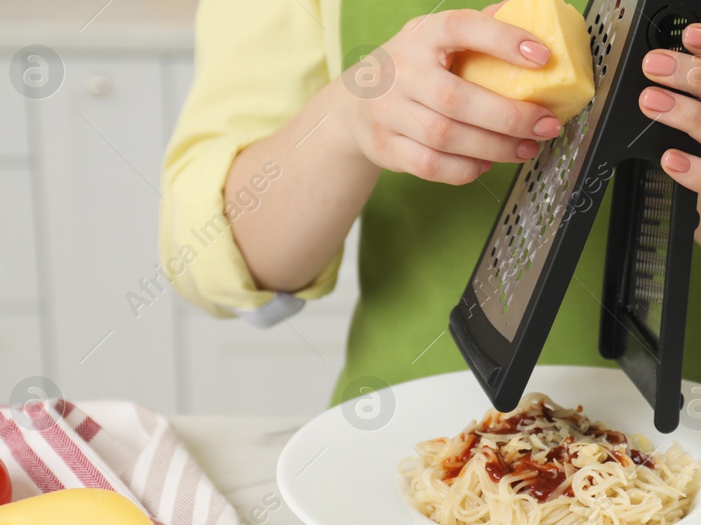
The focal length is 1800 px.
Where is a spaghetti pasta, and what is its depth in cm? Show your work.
Pixel: (550, 478)
Edges: (401, 473), (698, 486)
Apparent size = sqrt((698 - 401)**2 + (486 - 473)**2) = 297 px
True size ~ 15.2 cm
Distance = focal length * true size / apparent size = 1800 * 15.2 / 297 = 92.1 cm
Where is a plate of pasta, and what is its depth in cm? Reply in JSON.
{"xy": [552, 482], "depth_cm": 92.4}
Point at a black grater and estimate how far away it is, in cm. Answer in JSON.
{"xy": [581, 181], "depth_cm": 84.1}
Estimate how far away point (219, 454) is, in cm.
105.9
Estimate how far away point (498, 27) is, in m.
0.866
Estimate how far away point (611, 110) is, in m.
0.841
